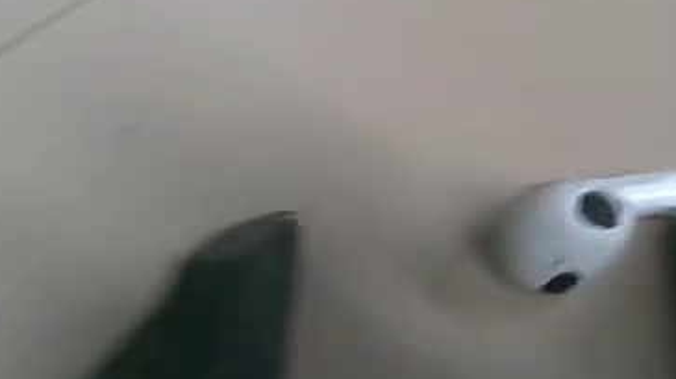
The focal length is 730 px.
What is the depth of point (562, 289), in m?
0.099
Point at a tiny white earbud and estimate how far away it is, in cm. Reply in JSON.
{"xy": [576, 232], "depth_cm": 9.4}
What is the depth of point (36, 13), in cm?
14.9
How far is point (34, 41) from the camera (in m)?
0.144
